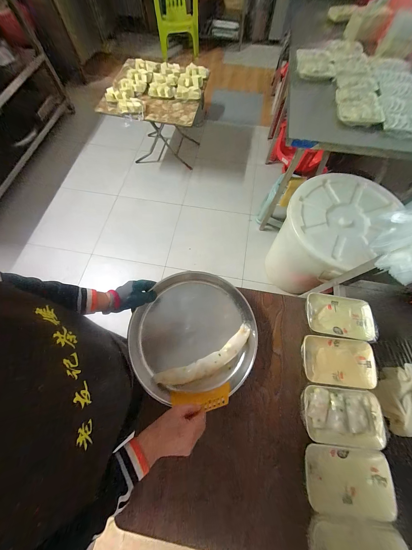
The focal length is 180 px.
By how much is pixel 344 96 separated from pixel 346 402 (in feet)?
4.106

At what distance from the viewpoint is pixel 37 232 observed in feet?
4.985

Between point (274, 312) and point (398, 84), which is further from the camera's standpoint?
point (398, 84)

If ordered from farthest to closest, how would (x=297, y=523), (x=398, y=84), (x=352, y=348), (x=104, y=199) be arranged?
1. (x=104, y=199)
2. (x=398, y=84)
3. (x=352, y=348)
4. (x=297, y=523)

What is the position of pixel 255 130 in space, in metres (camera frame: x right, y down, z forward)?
(0.489, -1.434, 1.807)

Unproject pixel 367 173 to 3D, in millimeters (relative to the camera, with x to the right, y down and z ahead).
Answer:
(821, -514, 927)

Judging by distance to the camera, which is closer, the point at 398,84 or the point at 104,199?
the point at 398,84

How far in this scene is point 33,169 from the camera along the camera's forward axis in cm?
78.2

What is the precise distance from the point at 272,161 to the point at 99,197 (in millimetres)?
1648

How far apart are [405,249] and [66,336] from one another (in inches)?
28.37

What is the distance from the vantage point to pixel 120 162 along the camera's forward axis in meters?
1.582

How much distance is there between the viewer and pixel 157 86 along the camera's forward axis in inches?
53.34

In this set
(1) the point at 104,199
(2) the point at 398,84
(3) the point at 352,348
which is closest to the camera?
(3) the point at 352,348

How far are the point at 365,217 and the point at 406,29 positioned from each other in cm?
97.6

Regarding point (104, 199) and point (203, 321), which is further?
point (104, 199)

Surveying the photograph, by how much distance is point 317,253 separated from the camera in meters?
0.764

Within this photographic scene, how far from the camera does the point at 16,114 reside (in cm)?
59.6

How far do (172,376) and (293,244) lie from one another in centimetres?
73.3

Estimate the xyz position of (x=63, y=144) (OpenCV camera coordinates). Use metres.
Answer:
(-0.552, -0.504, 0.703)

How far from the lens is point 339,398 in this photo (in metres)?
0.456

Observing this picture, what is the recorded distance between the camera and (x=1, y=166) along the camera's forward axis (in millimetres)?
769

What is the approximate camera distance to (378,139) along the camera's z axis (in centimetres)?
80.6

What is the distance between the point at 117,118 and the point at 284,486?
2.063 m
